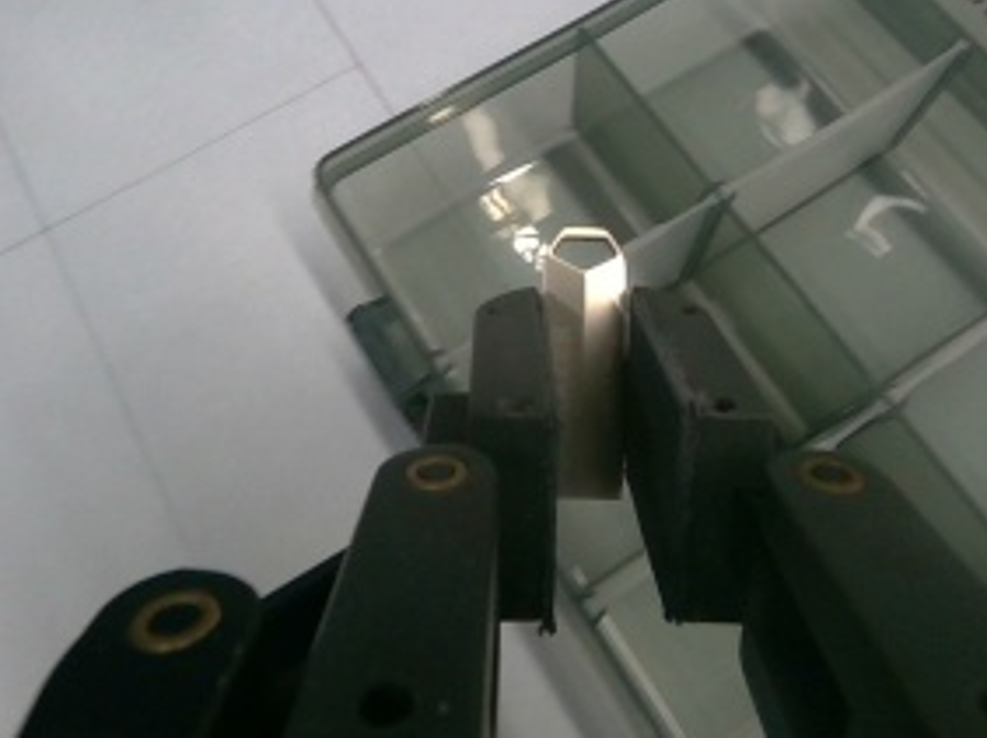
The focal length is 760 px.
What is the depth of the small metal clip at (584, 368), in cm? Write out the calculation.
Real size ≈ 3.3 cm
Endpoints: (584, 229), (584, 498)
Size in the image = 498 - 229 = 269 px
Depth = focal length * real size / size in the image = 760 * 3.3 / 269 = 9.3 cm
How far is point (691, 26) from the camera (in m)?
0.208
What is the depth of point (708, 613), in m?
0.075
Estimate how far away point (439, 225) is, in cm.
18.9
